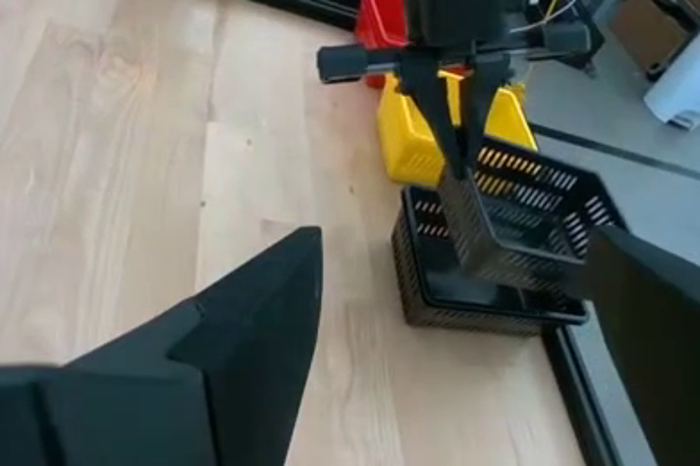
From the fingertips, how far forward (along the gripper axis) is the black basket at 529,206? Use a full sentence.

In the gripper's forward direction, the gap from the tips to the black basket at 529,206 measures 367 millimeters.

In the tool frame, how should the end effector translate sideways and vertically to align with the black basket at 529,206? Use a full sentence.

To center the black basket at 529,206 on the tool axis, the gripper moves 103 millimeters right and 172 millimeters down.

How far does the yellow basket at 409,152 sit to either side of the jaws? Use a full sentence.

Measured left/right from the fingertips, the yellow basket at 409,152 sits 3 millimeters left.

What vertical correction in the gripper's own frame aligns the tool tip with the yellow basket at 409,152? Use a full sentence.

In the gripper frame, the vertical correction needed to align with the yellow basket at 409,152 is 130 millimeters down.

